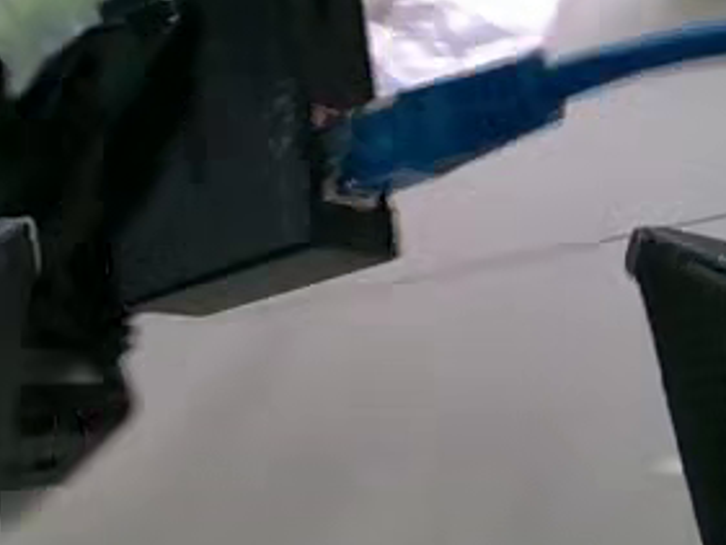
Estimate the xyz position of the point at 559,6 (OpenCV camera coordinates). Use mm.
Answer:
(103, -140, 540)

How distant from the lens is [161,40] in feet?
0.531

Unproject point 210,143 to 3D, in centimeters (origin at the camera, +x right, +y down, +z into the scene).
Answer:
(-2.5, -2.1, 16.2)

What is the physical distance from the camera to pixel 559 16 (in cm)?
53.2

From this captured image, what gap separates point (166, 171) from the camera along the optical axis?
0.550 ft

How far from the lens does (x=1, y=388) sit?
8.7 centimetres

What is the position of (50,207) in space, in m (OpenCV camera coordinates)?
(-0.055, -0.011, 0.174)

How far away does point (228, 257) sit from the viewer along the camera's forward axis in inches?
6.25

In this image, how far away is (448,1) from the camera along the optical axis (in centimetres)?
56.4

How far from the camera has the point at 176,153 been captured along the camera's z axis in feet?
0.545

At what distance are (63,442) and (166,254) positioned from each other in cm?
5.7

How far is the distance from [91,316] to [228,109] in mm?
54

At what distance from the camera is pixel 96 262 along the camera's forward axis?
178mm

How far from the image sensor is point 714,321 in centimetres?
9.1
